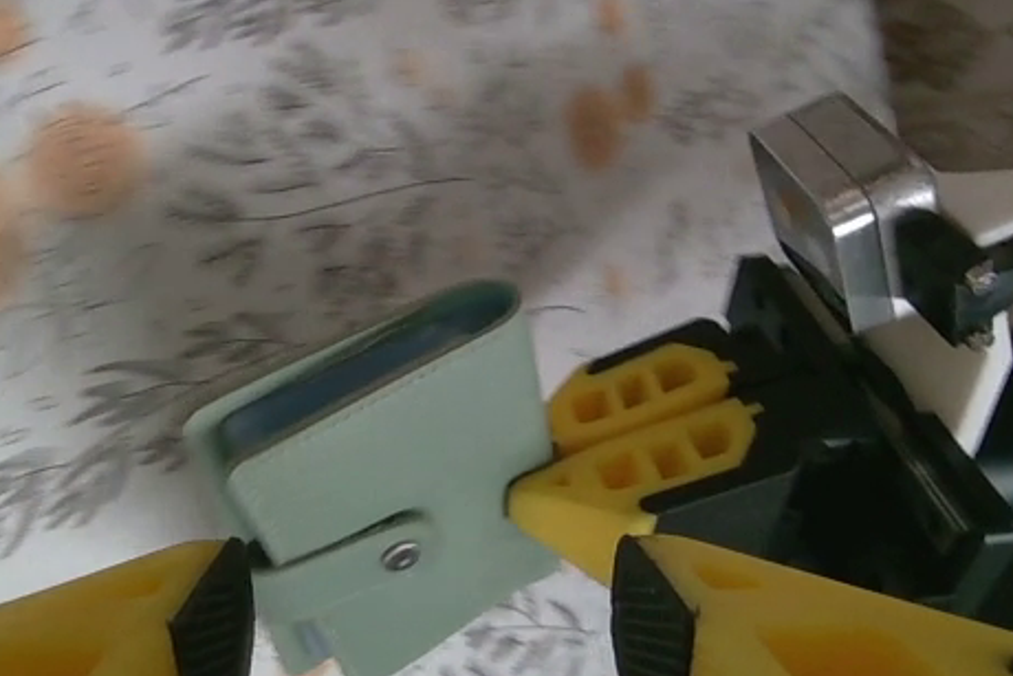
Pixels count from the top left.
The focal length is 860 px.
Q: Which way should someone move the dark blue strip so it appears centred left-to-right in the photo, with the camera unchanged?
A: right
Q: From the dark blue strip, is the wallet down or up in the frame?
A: down
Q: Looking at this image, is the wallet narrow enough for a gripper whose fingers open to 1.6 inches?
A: nope
